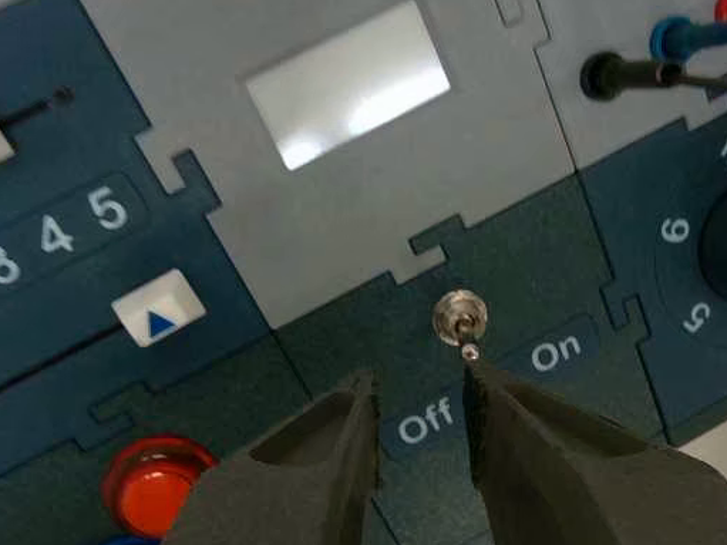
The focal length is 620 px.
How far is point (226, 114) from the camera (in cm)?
15.6
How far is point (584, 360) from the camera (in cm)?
19.7
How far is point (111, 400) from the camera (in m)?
0.169
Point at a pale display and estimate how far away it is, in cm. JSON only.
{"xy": [346, 78], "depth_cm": 15.9}
